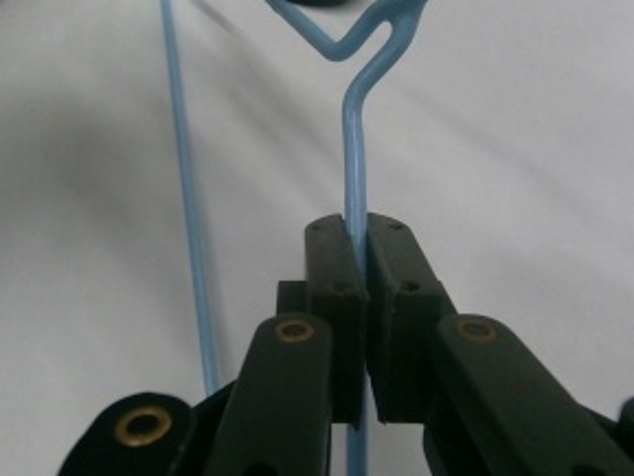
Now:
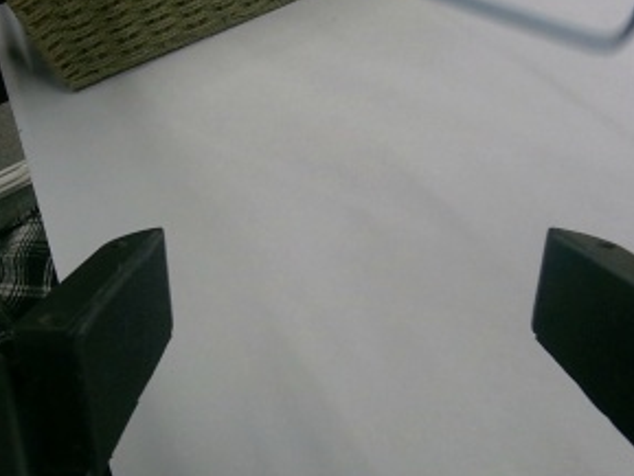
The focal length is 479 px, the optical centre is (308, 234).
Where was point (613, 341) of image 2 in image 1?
on the gripper
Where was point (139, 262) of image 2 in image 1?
on the gripper
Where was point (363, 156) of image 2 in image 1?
[229, 126]
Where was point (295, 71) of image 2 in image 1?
[123, 4]
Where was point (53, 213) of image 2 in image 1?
out of view
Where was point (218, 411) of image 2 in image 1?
out of view
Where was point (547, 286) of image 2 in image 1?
on the gripper
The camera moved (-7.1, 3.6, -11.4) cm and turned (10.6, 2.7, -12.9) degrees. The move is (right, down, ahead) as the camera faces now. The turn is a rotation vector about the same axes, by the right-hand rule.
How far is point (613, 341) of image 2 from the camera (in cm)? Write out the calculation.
In image 1: it moves with the camera, so can't triangulate
Estimated depth ≈ 8.0 cm
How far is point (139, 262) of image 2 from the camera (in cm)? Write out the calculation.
In image 1: it moves with the camera, so can't triangulate
Estimated depth ≈ 8.5 cm
